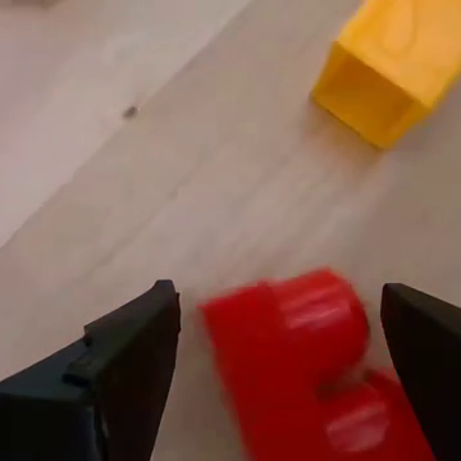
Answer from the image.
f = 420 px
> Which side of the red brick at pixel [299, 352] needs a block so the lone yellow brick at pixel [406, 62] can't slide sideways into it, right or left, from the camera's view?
right
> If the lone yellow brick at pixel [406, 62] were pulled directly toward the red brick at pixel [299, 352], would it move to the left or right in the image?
left
